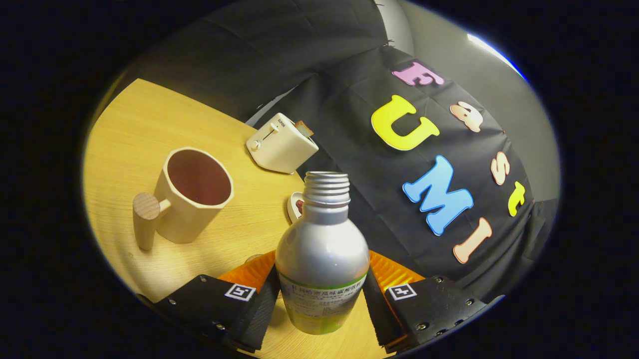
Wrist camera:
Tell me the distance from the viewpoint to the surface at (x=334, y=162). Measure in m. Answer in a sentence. The distance between the lens and the surface at (x=334, y=162) is 0.703 m.
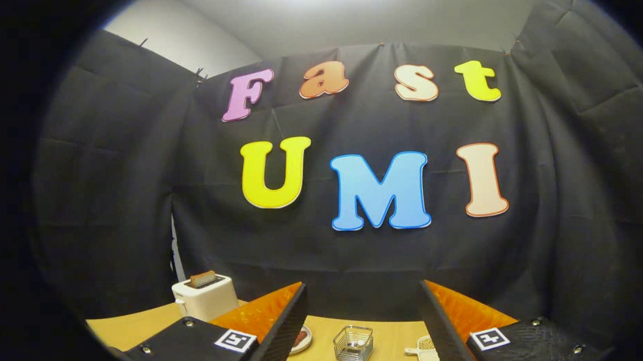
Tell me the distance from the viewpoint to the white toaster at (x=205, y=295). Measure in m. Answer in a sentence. The distance between the lens and the white toaster at (x=205, y=295) is 0.504 m.
